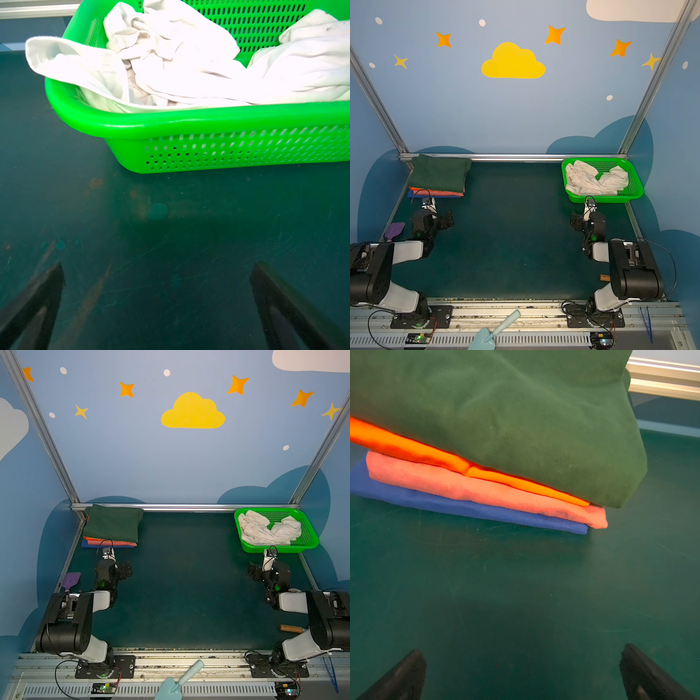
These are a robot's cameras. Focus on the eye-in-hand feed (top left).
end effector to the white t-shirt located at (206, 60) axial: 22.3 cm
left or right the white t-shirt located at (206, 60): right
